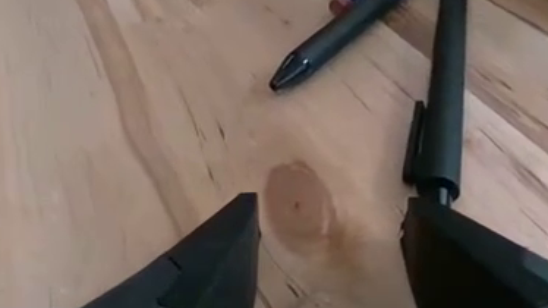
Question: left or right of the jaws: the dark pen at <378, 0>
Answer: Right

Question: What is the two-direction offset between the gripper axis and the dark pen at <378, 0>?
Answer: Right: 21 millimetres, up: 38 millimetres

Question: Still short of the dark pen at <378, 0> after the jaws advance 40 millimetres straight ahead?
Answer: Yes

